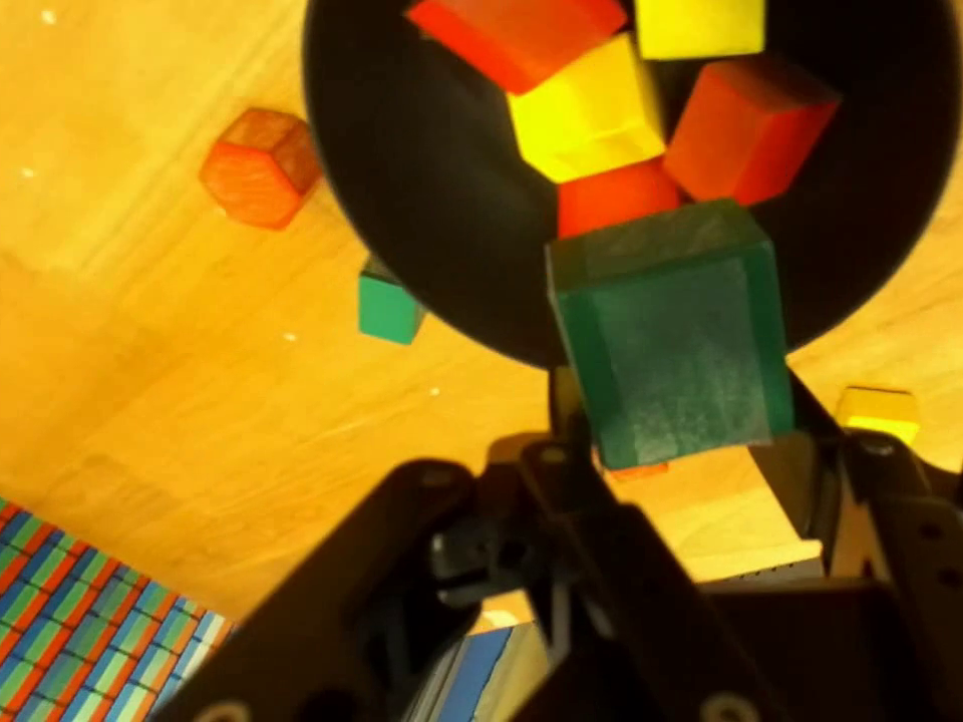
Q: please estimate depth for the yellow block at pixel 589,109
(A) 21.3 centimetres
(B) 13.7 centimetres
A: A
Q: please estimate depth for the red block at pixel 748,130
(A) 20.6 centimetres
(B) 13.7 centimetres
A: A
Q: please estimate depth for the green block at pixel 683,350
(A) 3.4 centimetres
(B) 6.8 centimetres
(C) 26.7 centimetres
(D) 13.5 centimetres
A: D
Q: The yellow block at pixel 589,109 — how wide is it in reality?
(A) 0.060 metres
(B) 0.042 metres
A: B
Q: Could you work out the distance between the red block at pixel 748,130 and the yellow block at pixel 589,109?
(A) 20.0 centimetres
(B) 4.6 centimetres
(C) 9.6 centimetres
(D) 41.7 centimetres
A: B
